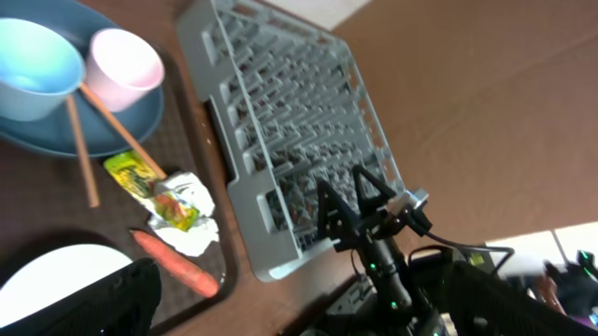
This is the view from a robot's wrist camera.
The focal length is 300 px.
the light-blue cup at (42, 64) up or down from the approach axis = up
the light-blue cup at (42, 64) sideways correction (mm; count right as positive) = -268
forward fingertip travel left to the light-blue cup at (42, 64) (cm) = 25.6
